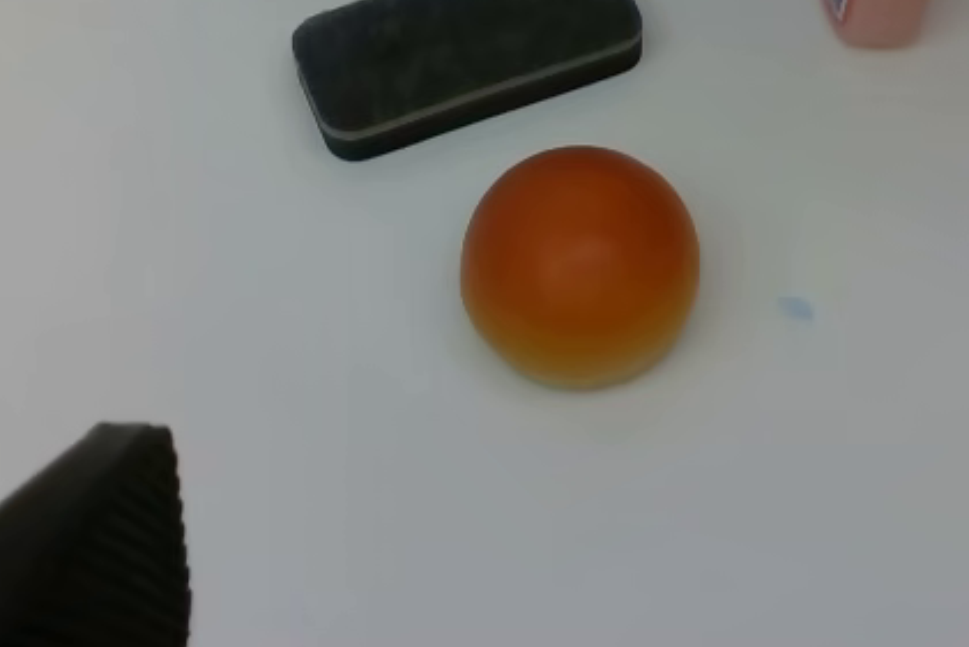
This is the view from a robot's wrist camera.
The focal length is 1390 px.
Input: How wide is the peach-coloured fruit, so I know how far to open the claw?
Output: The true width of the peach-coloured fruit is 6.7 cm.
